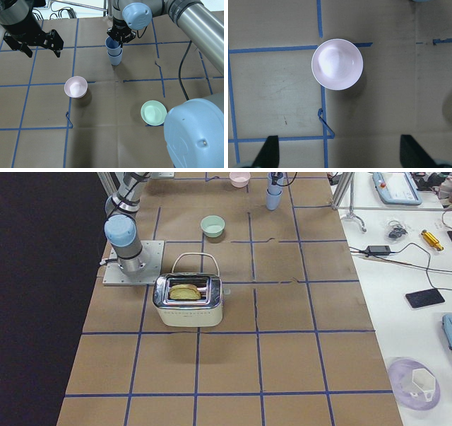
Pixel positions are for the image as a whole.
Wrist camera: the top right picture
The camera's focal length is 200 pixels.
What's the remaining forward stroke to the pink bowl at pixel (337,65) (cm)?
34.2 cm ahead.
